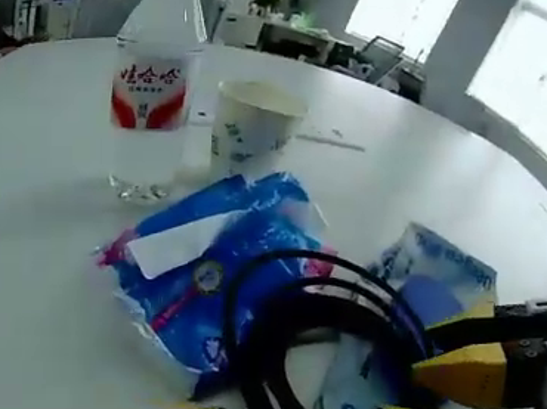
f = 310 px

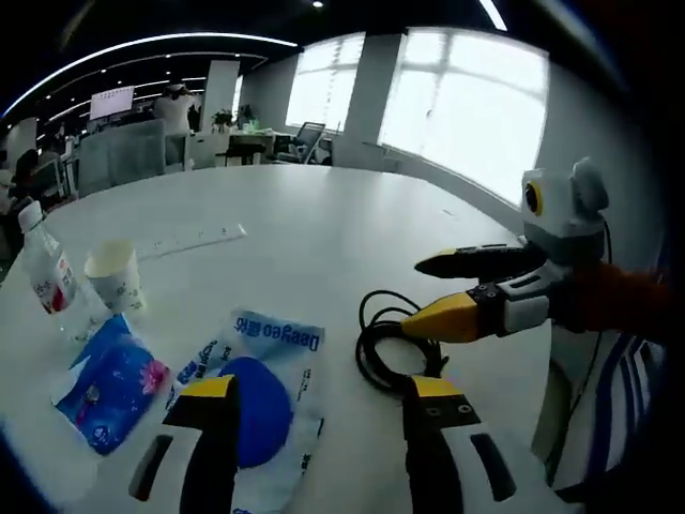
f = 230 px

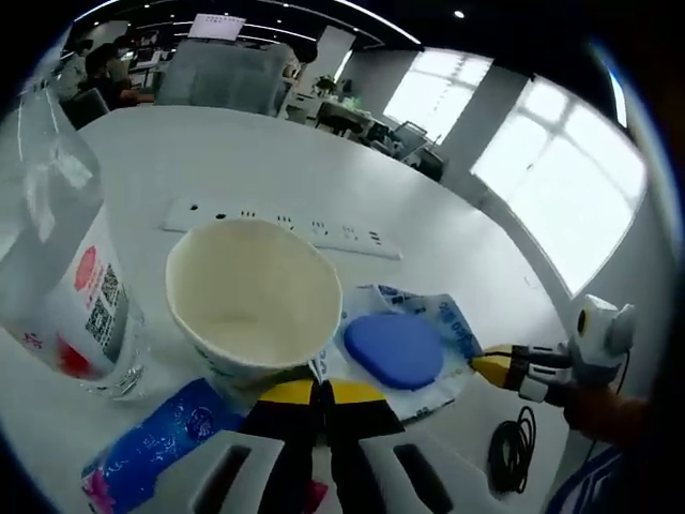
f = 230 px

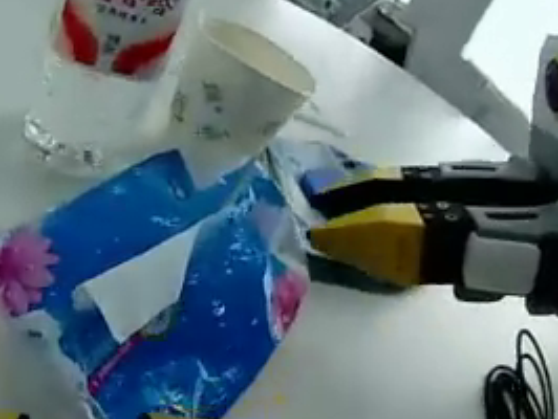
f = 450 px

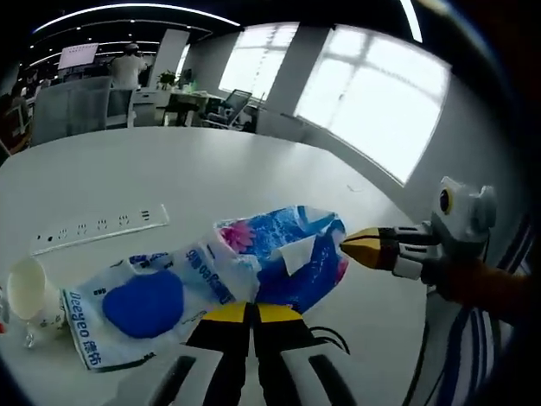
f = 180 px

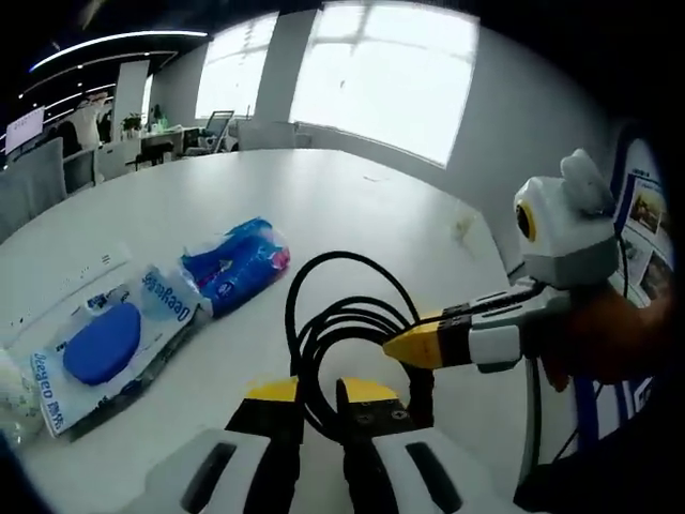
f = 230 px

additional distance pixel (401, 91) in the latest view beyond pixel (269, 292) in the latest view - 111.8 cm
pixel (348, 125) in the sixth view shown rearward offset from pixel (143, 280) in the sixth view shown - 156.3 cm
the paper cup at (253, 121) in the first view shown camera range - 22.9 cm
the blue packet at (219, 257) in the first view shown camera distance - 17.0 cm
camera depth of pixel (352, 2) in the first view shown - 335.0 cm
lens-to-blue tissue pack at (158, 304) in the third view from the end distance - 13.3 cm
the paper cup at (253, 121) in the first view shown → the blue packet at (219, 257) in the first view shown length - 11.0 cm
